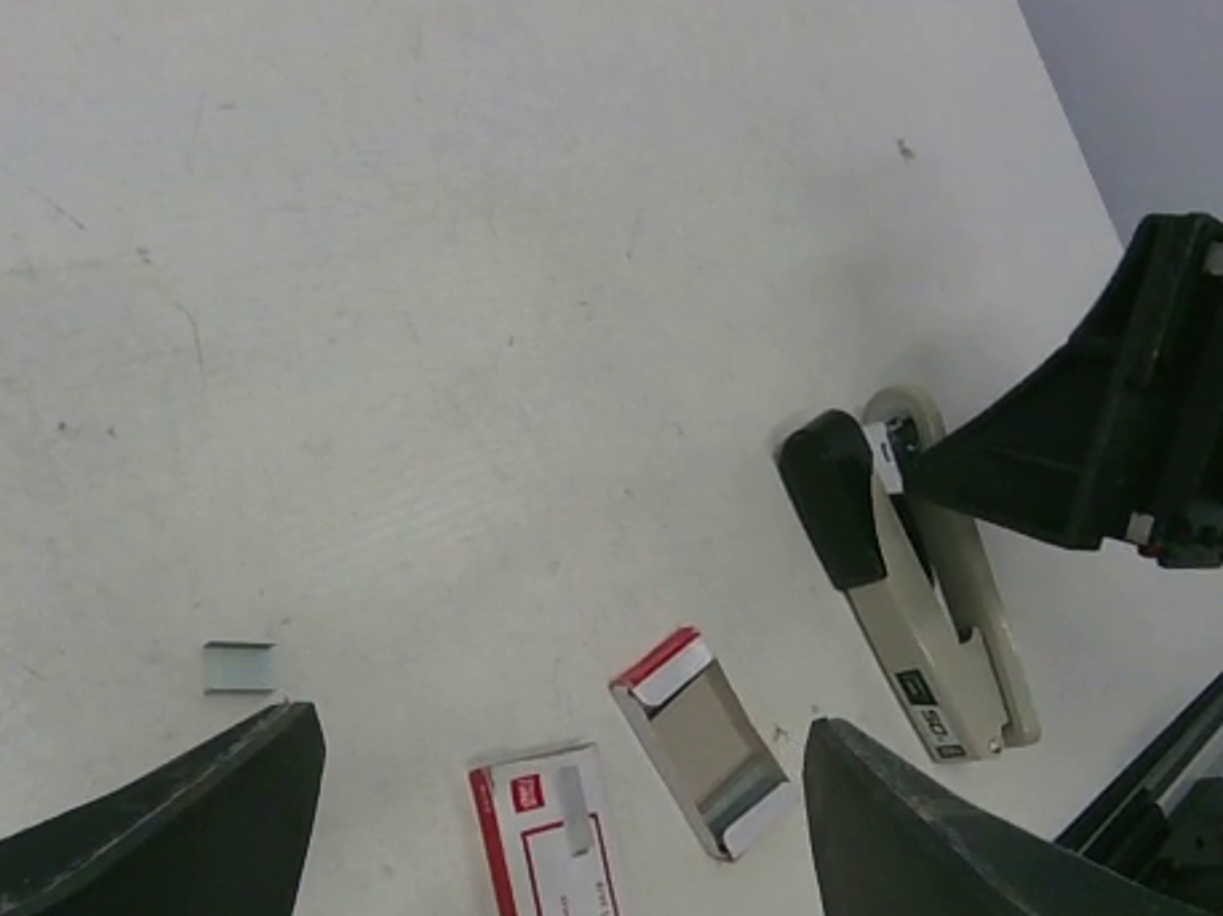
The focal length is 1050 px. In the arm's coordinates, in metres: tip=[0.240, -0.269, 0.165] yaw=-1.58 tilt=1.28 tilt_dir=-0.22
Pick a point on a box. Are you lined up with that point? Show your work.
Box: at (548, 829)
Where the gripper would land if lowered vertically: (243, 837)
Error right in the picture: about 0.083 m
Error up in the picture: about 0.008 m
Picture right, in the arm's axes = (cos(yaw), sin(yaw)) = (cos(-1.58), sin(-1.58)) = (-0.009, -1.000)
Picture up, in the arm's axes = (-sin(yaw), cos(yaw)) = (1.000, -0.009)
Move = error right * picture right + error up * picture up = 0.083 * (-0.009, -1.000) + 0.008 * (1.000, -0.009) = (0.007, -0.083) m
Target = tip + move = (0.240, -0.269) + (0.007, -0.083) = (0.247, -0.352) m
Length of the move = sqrt(0.007^2 + (-0.083)^2) = 0.083 m
Lined up (within 0.02 m)? 0.083 >= 0.02, so no
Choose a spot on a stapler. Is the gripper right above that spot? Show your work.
Stapler: at (893, 548)
Where the gripper would land if lowered vertically: (243, 837)
Error right in the picture: about 0.218 m
Error up in the picture: about 0.121 m
Picture right, in the arm's axes = (cos(yaw), sin(yaw)) = (cos(-1.58), sin(-1.58)) = (-0.009, -1.000)
Picture up, in the arm's axes = (-sin(yaw), cos(yaw)) = (1.000, -0.009)
Move = error right * picture right + error up * picture up = 0.218 * (-0.009, -1.000) + 0.121 * (1.000, -0.009) = (0.119, -0.219) m
Target = tip + move = (0.240, -0.269) + (0.119, -0.219) = (0.359, -0.488) m
Length of the move = sqrt(0.119^2 + (-0.219)^2) = 0.249 m
Lined up (within 0.02 m)? 0.249 >= 0.02, so no
